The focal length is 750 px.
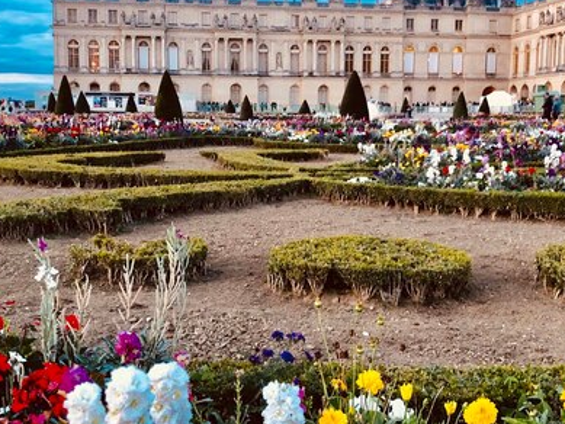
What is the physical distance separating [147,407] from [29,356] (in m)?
1.49

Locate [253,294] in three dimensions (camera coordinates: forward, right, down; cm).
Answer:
(496, -19, 55)

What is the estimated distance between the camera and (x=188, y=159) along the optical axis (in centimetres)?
1445

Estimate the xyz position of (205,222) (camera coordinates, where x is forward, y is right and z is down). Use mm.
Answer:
(7309, -756, 106)

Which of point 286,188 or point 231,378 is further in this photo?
point 286,188

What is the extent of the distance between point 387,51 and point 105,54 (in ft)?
68.8

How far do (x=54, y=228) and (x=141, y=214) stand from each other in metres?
1.04

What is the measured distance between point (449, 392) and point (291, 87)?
54.2 meters

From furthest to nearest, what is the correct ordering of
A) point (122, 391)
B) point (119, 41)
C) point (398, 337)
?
point (119, 41) > point (398, 337) > point (122, 391)

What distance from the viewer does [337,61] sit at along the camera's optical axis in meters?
55.5

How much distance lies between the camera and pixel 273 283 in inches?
197

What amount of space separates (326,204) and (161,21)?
4787 cm

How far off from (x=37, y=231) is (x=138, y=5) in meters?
49.6

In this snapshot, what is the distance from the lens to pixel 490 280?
17.4ft

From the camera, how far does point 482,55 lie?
5769cm

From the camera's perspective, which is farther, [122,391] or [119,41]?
[119,41]

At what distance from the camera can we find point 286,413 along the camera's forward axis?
1.41 m

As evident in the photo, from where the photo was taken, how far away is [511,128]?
16074 mm

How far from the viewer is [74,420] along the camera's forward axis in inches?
45.3

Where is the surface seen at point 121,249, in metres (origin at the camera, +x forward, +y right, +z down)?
(5.21, -1.13, 0.26)

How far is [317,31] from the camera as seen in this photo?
55.2 meters

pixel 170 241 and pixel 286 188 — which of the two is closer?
pixel 170 241

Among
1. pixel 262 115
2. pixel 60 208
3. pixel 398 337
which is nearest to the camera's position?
pixel 398 337
